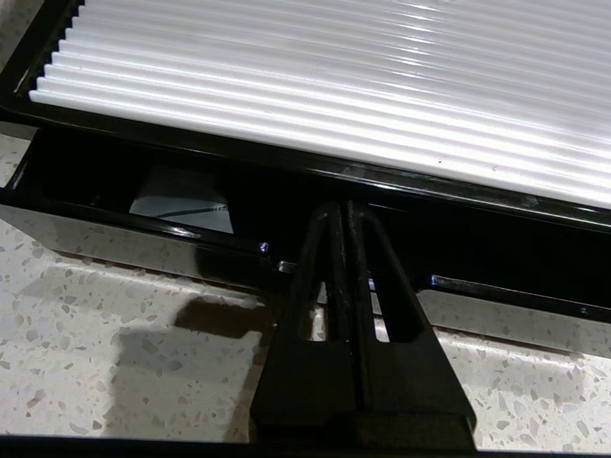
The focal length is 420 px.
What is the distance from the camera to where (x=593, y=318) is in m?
0.107

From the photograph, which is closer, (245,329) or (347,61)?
(347,61)

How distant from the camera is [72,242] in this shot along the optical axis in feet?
0.429

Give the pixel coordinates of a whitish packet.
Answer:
(181, 204)

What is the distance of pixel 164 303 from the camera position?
152 mm

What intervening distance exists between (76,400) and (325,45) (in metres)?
0.142

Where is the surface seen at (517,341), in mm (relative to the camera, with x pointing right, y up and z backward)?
(81, -43, -156)

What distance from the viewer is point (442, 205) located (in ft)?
0.361

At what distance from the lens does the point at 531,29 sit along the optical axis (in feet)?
0.432

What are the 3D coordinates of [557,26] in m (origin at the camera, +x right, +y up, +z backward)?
(0.081, 0.065, -0.133)

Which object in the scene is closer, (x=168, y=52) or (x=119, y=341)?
(x=168, y=52)

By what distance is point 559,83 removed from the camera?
12.4 centimetres

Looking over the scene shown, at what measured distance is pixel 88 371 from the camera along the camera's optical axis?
143mm

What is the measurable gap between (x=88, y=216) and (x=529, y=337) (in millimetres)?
140

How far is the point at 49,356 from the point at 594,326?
17.3 centimetres

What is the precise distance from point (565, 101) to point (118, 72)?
13.0 centimetres

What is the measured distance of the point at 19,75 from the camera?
11.2cm
